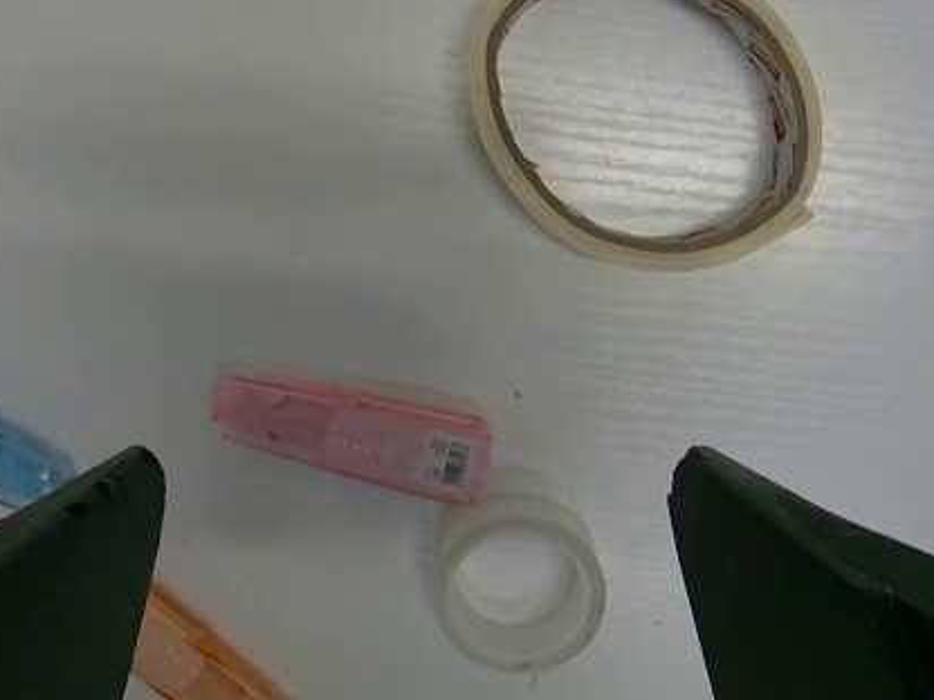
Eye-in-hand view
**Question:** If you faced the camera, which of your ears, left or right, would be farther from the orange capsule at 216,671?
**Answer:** left

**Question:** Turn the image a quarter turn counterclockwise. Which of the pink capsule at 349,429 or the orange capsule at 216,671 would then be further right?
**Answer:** the orange capsule

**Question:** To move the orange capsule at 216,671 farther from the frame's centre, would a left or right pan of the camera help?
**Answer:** right

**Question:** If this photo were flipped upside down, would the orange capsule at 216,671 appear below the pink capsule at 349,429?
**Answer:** no

